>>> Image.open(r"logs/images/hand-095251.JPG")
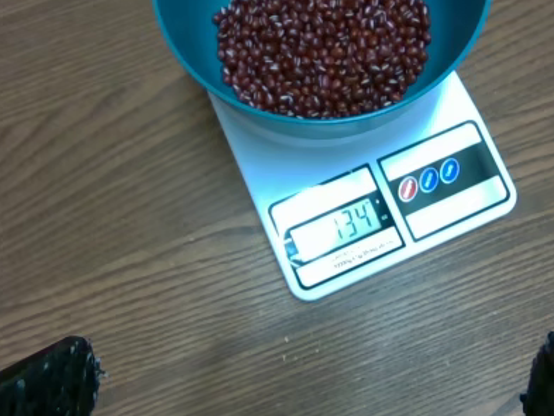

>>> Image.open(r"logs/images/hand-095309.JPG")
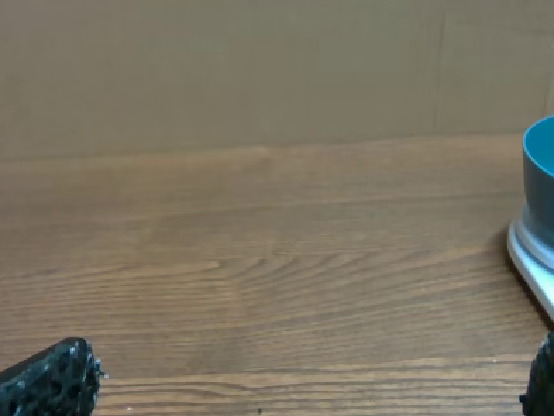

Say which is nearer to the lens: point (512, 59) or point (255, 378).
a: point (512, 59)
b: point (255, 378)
b
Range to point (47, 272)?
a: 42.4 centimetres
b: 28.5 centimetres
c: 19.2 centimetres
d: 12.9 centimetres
a
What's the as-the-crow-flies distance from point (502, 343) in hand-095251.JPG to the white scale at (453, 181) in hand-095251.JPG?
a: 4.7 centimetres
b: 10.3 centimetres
b
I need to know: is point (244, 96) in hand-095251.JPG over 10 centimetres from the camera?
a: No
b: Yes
b
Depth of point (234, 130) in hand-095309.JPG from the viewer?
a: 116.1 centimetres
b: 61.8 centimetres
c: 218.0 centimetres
b
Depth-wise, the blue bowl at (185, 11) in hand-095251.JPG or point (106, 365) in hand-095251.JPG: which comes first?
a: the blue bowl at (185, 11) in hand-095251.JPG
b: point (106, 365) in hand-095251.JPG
a
